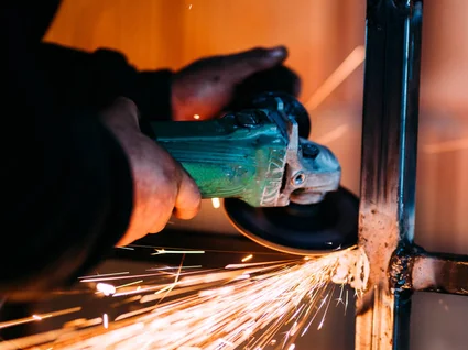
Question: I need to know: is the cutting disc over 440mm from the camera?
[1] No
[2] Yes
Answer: 2

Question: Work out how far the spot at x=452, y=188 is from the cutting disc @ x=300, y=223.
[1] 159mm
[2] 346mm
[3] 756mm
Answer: 1

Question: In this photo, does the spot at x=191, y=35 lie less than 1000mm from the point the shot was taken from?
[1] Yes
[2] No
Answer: 1

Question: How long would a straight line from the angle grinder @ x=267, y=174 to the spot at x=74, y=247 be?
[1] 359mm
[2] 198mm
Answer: 2

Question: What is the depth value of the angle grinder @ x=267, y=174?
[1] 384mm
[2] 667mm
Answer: 2

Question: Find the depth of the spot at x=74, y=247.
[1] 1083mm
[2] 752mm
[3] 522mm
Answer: 3

